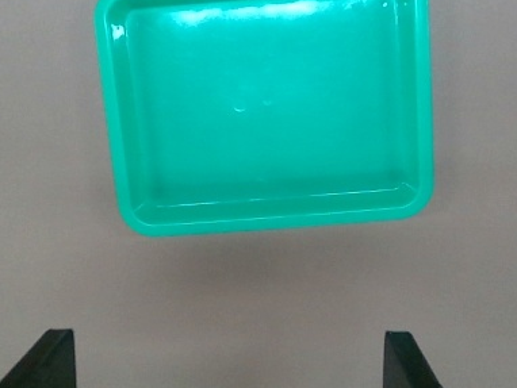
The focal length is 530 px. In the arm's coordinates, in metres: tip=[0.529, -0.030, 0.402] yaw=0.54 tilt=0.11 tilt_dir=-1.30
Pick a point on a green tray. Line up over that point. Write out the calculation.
Green tray: pixel (267, 106)
Spot straight below the gripper: (265, 129)
Offset right in the picture ≈ 0.002 m
Offset up in the picture ≈ 0.025 m
Picture right, in the arm's axes = (cos(yaw), sin(yaw)) = (cos(0.54), sin(0.54)) = (0.858, 0.514)
Picture up, in the arm's axes = (-sin(yaw), cos(yaw)) = (-0.514, 0.858)
Move = offset right × picture right + offset up × picture up = 0.002 × (0.858, 0.514) + 0.025 × (-0.514, 0.858) = (-0.011, 0.022) m
New position = tip + move = (0.529, -0.030) + (-0.011, 0.022) = (0.518, -0.008) m
Length of the move = √((-0.011)² + 0.022²) = 0.025 m
Already lined up (within 0.02 m)? 0.025 ≥ 0.02, so no
